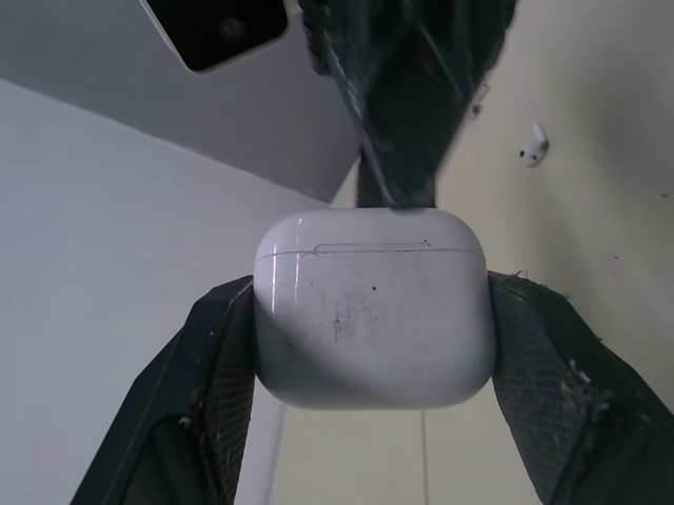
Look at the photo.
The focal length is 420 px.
Report the depth value at the earbud case near (374, 305). Approximately 8.3 centimeters
Report the depth value at point (299, 243). Approximately 8.8 centimeters
Report the depth value at point (456, 71). Approximately 8.1 centimeters
